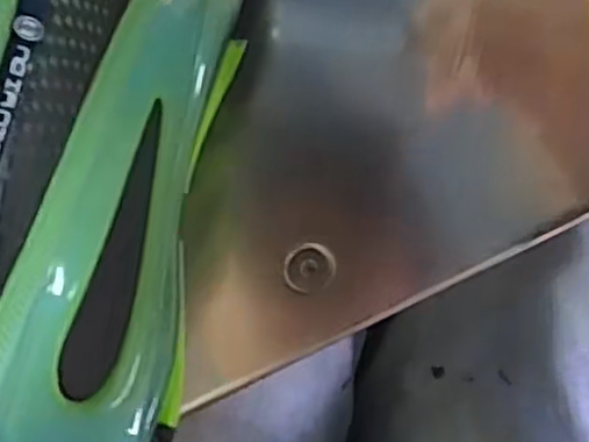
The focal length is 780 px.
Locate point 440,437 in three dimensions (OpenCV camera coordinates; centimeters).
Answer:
(6.7, 9.6, 34.9)

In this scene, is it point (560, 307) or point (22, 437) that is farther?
point (560, 307)

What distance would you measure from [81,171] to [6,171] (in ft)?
0.038

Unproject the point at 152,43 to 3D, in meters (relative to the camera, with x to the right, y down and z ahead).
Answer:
(-0.026, -0.034, 0.153)

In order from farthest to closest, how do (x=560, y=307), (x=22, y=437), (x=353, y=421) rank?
(x=353, y=421) → (x=560, y=307) → (x=22, y=437)

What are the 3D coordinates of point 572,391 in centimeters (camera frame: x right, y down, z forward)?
(11.7, 7.1, 31.9)

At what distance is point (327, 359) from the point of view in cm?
33.3

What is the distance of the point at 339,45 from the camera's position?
0.343 meters

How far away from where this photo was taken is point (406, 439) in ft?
1.181

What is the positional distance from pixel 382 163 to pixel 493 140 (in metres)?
0.052

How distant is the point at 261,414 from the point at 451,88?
15.6cm

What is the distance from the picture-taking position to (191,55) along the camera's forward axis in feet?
0.527

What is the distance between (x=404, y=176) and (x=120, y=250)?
0.231 metres

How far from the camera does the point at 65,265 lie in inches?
4.86

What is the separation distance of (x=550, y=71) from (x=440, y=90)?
5.0 centimetres

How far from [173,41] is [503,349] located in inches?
8.83

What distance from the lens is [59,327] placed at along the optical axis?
0.394 ft

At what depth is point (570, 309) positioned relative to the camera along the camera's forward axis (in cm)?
31.8

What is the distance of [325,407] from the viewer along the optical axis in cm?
34.5

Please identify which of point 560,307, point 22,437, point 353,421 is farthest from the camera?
point 353,421

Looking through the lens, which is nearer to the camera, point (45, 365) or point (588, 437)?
point (45, 365)

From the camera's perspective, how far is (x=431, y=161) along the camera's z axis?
342 millimetres

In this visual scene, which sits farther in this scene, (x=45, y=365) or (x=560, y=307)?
(x=560, y=307)
